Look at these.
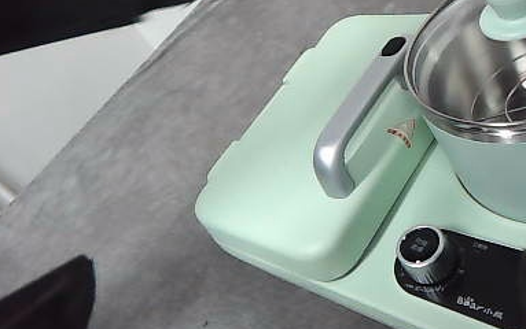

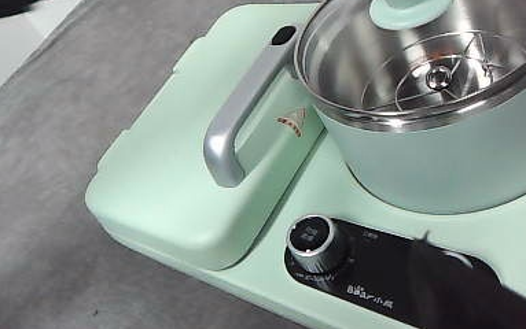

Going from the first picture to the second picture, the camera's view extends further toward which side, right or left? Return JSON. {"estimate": "right"}
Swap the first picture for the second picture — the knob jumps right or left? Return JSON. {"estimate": "left"}
